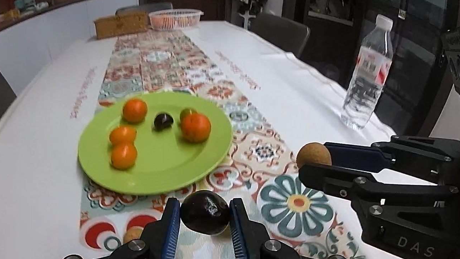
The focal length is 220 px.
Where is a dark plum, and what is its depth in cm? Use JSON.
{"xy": [205, 217], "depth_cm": 11.1}
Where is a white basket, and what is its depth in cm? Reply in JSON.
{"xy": [175, 18], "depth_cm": 85.5}
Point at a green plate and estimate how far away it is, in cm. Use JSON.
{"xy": [171, 170], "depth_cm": 25.9}
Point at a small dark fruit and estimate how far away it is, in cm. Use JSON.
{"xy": [163, 121], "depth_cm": 31.4}
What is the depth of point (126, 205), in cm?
23.1
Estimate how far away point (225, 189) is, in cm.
25.1
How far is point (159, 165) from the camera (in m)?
0.27
